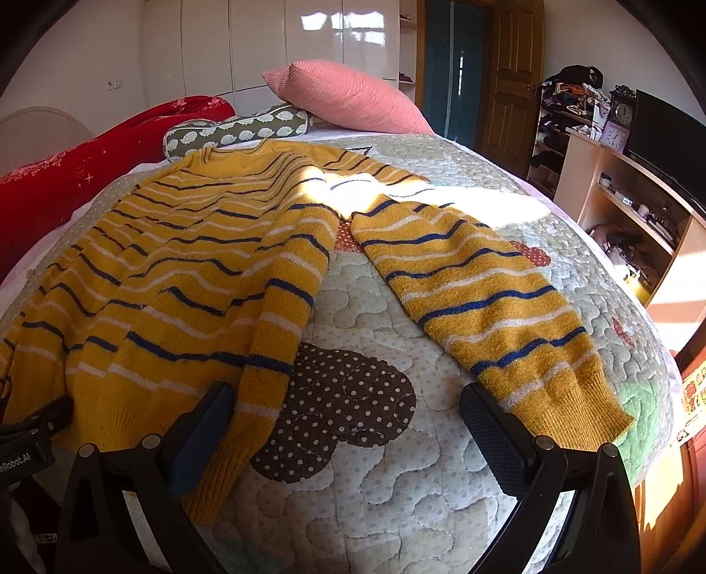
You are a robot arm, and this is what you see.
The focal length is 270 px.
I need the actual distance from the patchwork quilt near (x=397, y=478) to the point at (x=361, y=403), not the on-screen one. 1.5 inches
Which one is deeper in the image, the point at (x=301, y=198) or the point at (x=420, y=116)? The point at (x=420, y=116)
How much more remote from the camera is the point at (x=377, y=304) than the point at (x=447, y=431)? 2.4 inches
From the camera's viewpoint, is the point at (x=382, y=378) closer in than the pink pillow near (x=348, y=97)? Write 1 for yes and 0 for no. 1
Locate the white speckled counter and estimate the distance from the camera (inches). Not in frame
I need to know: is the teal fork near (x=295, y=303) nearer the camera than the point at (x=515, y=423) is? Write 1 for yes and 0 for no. Not in frame
